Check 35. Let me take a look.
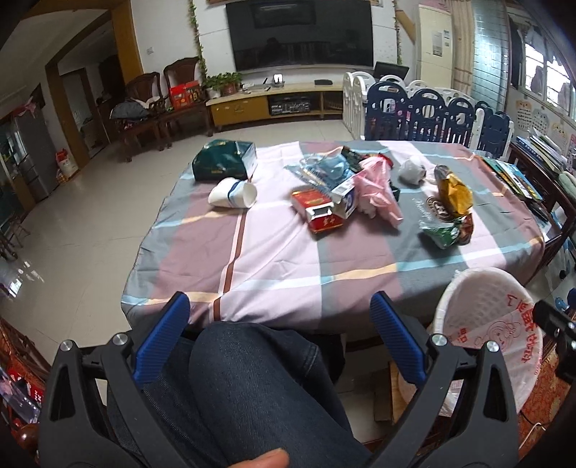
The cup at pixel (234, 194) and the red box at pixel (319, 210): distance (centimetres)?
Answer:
18.3
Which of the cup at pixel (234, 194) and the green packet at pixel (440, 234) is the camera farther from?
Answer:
cup
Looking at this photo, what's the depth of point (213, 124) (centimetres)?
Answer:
229.2
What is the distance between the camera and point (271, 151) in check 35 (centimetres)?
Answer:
66.3
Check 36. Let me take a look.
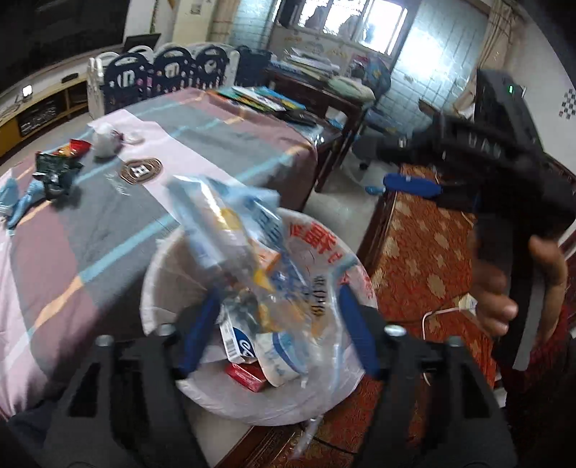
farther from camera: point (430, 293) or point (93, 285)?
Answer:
point (430, 293)
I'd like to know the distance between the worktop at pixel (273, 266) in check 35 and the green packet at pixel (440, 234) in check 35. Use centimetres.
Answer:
29.9
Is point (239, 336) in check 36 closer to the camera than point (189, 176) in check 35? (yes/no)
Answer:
Yes
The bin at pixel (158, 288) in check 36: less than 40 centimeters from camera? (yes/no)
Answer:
Yes
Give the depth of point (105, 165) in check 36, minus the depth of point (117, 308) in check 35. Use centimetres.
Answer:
-56.8
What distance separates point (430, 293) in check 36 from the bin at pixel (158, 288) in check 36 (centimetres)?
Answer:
56.7
